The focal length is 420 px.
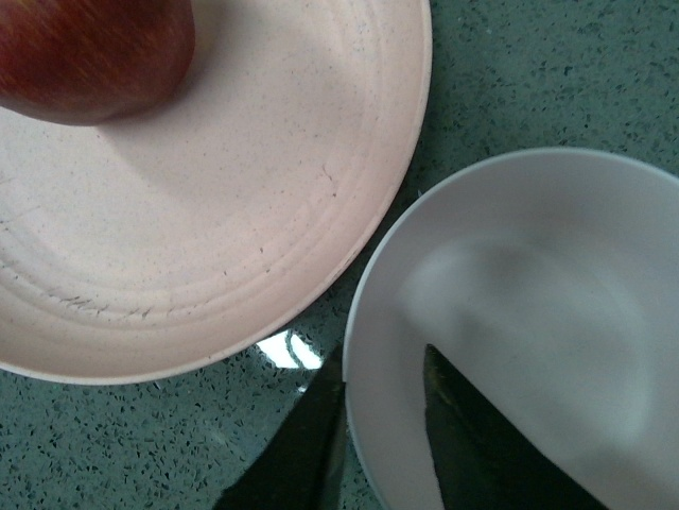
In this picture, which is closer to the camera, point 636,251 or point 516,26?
point 636,251

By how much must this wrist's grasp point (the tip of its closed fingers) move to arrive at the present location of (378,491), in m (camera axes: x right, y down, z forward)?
(0.002, 0.035, 0.004)

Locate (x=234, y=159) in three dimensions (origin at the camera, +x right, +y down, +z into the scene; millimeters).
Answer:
(-41, -39, 164)

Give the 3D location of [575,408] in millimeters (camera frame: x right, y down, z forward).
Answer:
(84, 53, 149)

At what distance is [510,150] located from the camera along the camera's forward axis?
0.530ft

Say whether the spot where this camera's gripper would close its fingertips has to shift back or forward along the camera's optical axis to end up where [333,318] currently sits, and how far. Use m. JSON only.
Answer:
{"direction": "forward", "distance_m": 0.061}

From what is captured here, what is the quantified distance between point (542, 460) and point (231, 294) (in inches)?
4.49

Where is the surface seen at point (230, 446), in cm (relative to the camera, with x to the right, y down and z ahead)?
(-4.1, 7.1, 15.9)

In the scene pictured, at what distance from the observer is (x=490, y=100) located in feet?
0.54

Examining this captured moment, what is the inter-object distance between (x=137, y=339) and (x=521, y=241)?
5.47 inches

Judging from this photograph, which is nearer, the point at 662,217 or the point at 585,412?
the point at 662,217

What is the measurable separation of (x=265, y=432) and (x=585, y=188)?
136mm

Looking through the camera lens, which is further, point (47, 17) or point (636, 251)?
point (636, 251)

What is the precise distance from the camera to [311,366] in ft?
0.52

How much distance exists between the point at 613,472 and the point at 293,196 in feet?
0.47

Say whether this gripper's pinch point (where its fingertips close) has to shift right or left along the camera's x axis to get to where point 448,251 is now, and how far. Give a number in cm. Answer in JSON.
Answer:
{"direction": "right", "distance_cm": 3.0}

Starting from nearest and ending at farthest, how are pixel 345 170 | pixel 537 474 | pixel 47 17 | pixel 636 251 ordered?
pixel 537 474 < pixel 47 17 < pixel 636 251 < pixel 345 170

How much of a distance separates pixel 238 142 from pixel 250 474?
5.17 inches

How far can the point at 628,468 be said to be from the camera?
0.445 ft

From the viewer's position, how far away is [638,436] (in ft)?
0.46

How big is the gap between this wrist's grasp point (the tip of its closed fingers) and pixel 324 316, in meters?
0.06

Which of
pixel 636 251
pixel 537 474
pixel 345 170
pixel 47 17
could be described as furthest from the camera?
pixel 345 170

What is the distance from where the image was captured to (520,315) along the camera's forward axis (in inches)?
6.05

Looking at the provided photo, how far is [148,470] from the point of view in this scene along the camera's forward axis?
16.1cm

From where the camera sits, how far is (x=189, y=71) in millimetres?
169

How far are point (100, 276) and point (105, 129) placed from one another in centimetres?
5.9

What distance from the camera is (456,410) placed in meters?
0.08
